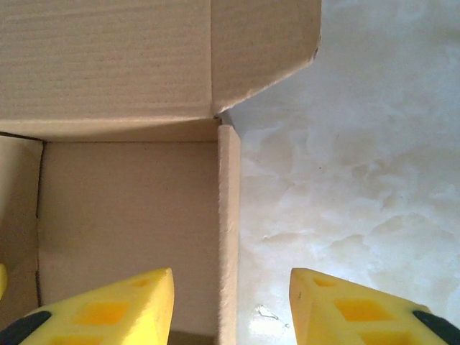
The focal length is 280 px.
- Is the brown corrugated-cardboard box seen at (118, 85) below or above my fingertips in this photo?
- above
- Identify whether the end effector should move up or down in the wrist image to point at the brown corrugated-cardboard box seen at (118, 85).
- up
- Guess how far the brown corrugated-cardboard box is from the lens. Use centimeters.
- about 12.0 centimetres
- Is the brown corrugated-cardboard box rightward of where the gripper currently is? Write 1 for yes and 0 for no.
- 0
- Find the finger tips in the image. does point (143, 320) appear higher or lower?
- lower
